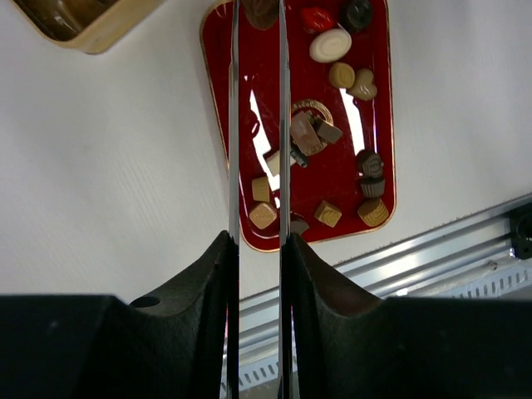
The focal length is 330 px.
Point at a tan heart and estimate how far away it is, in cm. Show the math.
Position in the image: (364, 91)
Edges: (355, 80), (377, 90)
Apparent size = √((377 - 355)² + (90 - 80)²) = 24 px
Physical size ≈ 2.4 cm
Depth = focal length × physical size / apparent size = 330 × 2.4 / 24 = 33.0 cm
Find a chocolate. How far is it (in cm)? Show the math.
Position in the image: (371, 186)
Edges: (361, 187), (384, 187)
Apparent size = 384 - 361 = 23 px
Physical size ≈ 2.4 cm
Depth = focal length × physical size / apparent size = 330 × 2.4 / 23 = 34.4 cm
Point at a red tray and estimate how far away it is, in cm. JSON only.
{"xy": [329, 179], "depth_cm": 34.7}
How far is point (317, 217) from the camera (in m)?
0.35
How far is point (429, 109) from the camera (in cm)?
33.7
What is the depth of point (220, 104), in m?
0.31
